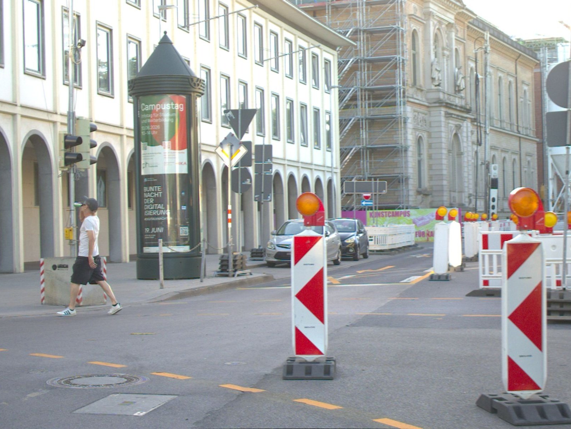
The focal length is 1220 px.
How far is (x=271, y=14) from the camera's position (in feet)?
183

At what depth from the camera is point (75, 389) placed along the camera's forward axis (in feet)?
32.6

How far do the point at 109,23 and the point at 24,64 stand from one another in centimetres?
635

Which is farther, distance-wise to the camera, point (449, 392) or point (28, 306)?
point (28, 306)

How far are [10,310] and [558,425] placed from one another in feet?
40.8

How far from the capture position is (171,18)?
1649 inches

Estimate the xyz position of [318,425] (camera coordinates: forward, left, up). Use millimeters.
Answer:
(8151, -218, -1398)

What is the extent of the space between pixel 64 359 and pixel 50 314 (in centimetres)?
665

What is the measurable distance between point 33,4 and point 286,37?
2758cm

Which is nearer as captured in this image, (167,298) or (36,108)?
(167,298)

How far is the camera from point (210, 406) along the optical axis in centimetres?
907

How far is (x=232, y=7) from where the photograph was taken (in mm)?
50696

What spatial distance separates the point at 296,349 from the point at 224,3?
38.3 meters

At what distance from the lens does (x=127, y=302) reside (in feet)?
67.1

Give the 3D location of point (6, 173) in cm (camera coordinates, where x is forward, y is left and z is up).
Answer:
(3802, 866, 127)

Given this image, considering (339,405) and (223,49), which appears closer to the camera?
(339,405)

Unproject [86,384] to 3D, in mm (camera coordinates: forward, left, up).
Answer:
(10263, 1670, -1410)

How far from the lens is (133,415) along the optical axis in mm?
8690

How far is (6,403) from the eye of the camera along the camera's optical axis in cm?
920

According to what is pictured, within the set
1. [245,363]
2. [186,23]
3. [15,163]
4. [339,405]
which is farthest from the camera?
[186,23]

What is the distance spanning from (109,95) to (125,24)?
109 inches

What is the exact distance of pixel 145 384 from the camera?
10.3m

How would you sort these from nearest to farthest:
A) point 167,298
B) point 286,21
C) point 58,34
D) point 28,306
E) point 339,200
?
point 28,306 → point 167,298 → point 58,34 → point 286,21 → point 339,200
